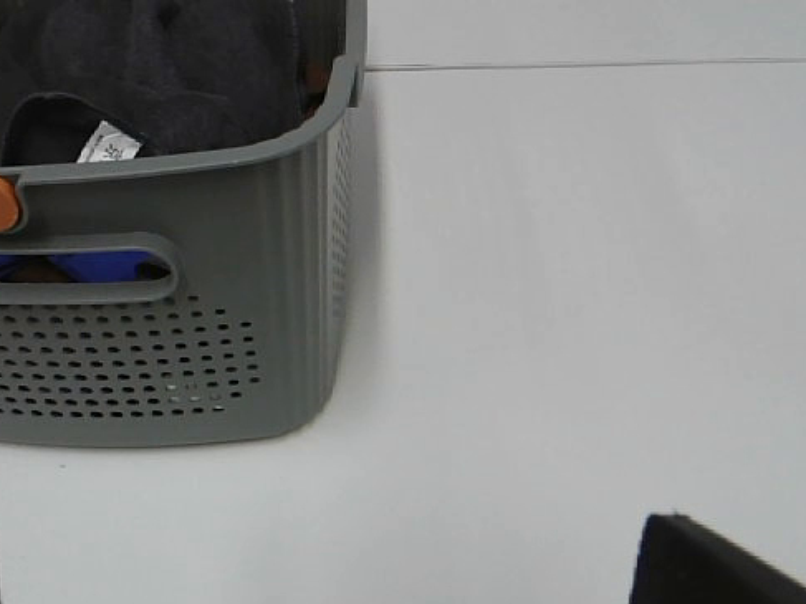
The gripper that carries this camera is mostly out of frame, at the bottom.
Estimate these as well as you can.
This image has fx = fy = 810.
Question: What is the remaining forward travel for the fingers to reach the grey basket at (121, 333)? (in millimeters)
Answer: Still 245 millimeters.

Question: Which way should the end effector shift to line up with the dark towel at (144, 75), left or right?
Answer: Left for the dark towel at (144, 75).

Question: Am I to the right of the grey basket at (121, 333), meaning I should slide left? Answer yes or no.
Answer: yes

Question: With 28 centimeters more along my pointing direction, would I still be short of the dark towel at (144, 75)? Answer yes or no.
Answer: yes

